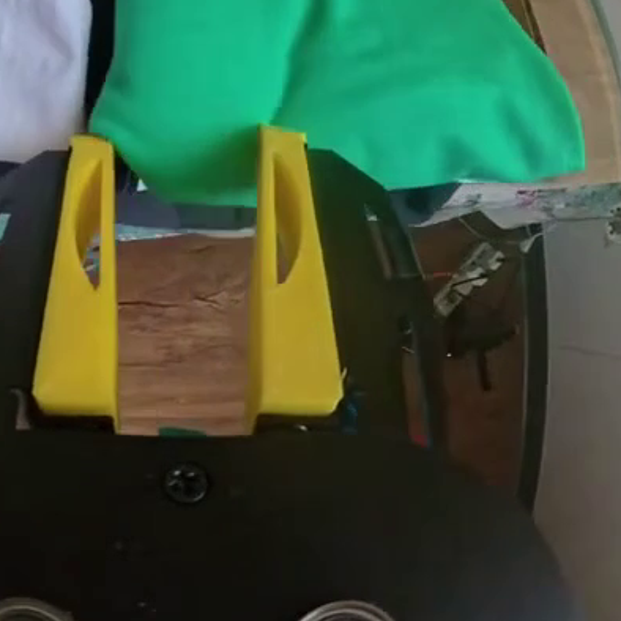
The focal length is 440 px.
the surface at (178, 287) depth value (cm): 102.8
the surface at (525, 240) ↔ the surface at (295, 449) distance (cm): 129.2
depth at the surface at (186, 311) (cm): 104.0
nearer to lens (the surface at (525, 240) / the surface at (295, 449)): surface at (295, 449)
